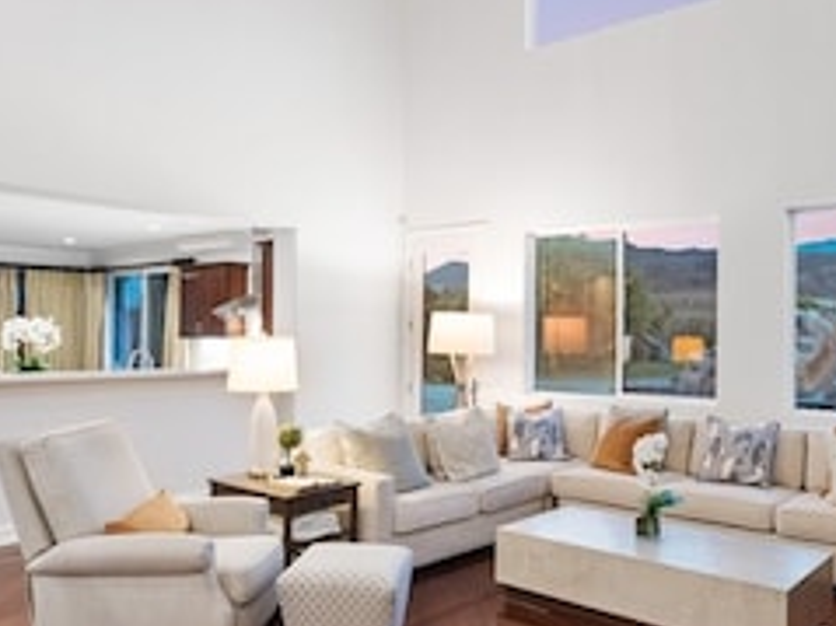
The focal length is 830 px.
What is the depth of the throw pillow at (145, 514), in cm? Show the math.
Endpoints: (104, 528), (192, 527)
Physical size: about 36.0 cm
Size in pixels = sqrt((192 - 104)^2 + (528 - 527)^2) = 88 px
Distance = focal length * physical size / size in pixels = 830 * 36.0 / 88 = 339.5 cm
